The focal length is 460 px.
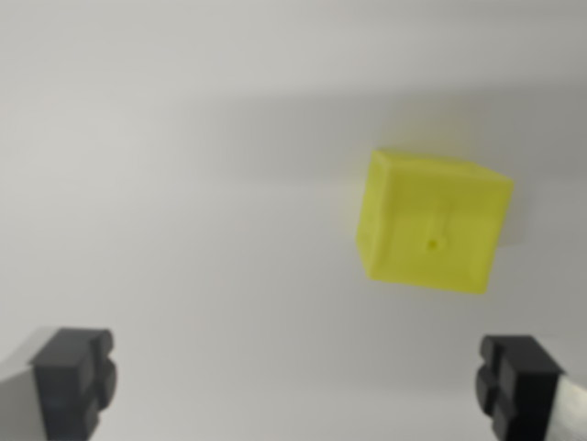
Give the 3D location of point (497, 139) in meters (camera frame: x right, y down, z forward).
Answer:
(0.105, -0.044, 0.248)

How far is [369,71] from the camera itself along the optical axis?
238 millimetres

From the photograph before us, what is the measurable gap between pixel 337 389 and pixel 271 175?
0.453ft

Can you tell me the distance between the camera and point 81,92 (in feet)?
0.789

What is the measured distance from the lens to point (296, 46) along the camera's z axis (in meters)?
0.235

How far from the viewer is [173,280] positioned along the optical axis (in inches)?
10.56

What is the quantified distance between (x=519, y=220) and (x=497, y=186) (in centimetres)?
7.1

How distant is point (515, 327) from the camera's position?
277 millimetres

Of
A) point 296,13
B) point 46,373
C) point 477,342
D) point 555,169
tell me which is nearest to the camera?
point 46,373

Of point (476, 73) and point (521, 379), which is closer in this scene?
point (521, 379)

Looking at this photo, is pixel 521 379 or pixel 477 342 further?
pixel 477 342

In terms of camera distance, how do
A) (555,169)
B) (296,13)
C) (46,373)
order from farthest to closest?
(555,169) > (296,13) > (46,373)

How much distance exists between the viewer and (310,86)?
0.240m

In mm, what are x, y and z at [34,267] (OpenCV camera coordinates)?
(-151, 26, 265)

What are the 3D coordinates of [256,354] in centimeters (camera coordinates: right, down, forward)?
(-2.7, 8.0, 28.0)

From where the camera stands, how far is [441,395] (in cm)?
28.8

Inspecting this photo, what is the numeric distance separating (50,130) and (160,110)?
5.9cm

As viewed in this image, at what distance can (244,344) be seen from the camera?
27.9 cm

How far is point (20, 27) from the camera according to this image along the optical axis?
0.232m

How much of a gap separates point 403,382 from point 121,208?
195 mm

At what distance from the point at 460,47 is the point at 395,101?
4.1 centimetres

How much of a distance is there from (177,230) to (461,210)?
0.495 ft

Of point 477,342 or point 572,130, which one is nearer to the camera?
point 572,130
